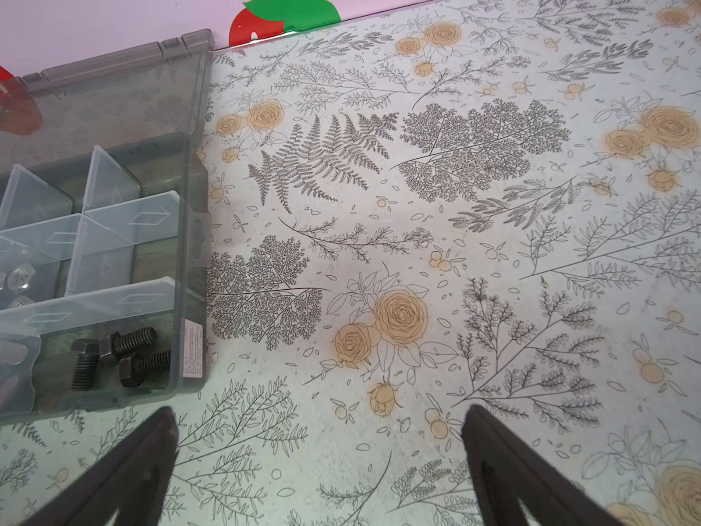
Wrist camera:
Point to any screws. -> (131, 373)
